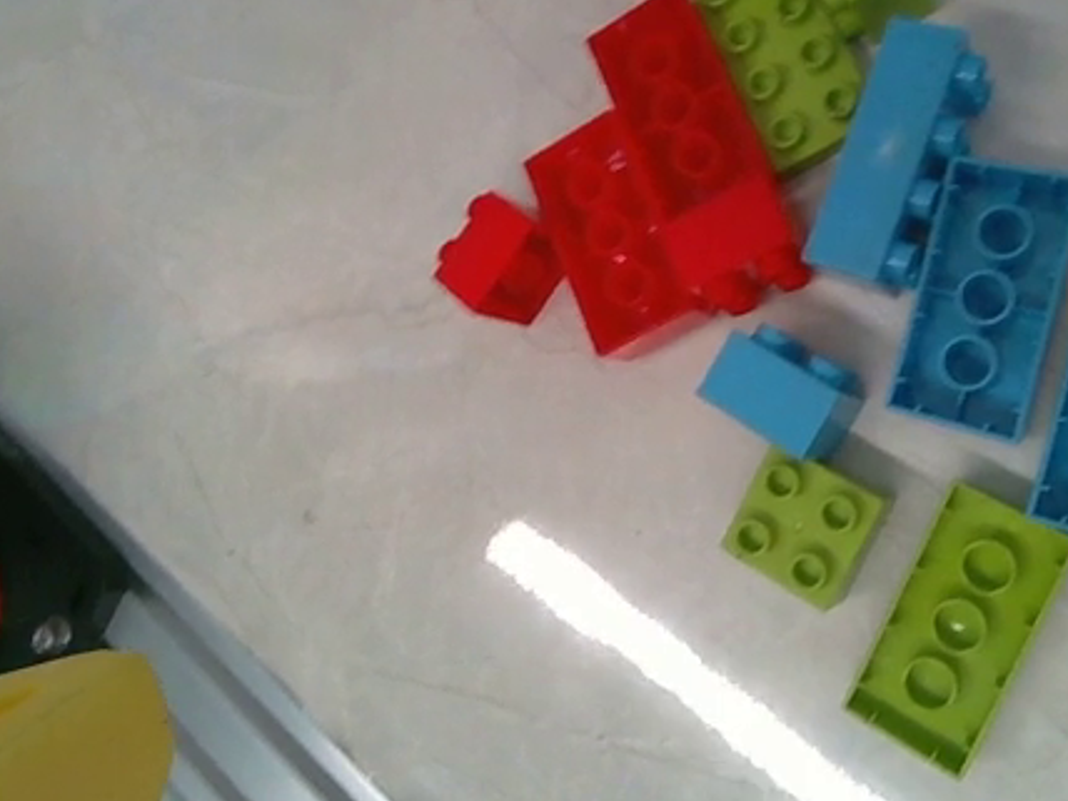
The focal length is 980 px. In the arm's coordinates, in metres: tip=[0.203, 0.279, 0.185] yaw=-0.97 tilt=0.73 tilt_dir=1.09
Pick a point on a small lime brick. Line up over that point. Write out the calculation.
Small lime brick: pixel (809, 525)
Going straight down, the gripper lands at: (907, 569)
Offset right in the picture: about -0.022 m
Offset up in the picture: about 0.010 m
Picture right, in the arm's axes = (cos(yaw), sin(yaw)) = (cos(-0.97), sin(-0.97)) = (0.565, -0.825)
Picture up, in the arm's axes = (-sin(yaw), cos(yaw)) = (0.825, 0.565)
Move = offset right * picture right + offset up * picture up = -0.022 * (0.565, -0.825) + 0.010 * (0.825, 0.565) = (-0.004, 0.024) m
Goal = tip + move = (0.203, 0.279) + (-0.004, 0.024) = (0.199, 0.303) m
Length of the move = sqrt((-0.004)^2 + 0.024^2) = 0.024 m
Lined up before the move (within 0.02 m)? 0.024 >= 0.02, so no
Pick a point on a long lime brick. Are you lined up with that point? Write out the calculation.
Long lime brick: pixel (964, 627)
Going straight down, the gripper lands at: (907, 569)
Offset right in the picture: about 0.013 m
Offset up in the picture: about -0.013 m
Picture right, in the arm's axes = (cos(yaw), sin(yaw)) = (cos(-0.97), sin(-0.97)) = (0.565, -0.825)
Picture up, in the arm's axes = (-sin(yaw), cos(yaw)) = (0.825, 0.565)
Move = offset right * picture right + offset up * picture up = 0.013 * (0.565, -0.825) + (-0.013) * (0.825, 0.565) = (-0.003, -0.018) m
Goal = tip + move = (0.203, 0.279) + (-0.003, -0.018) = (0.200, 0.261) m
Length of the move = sqrt((-0.003)^2 + (-0.018)^2) = 0.018 m
Lined up (within 0.02 m)? 0.018 < 0.02, so yes
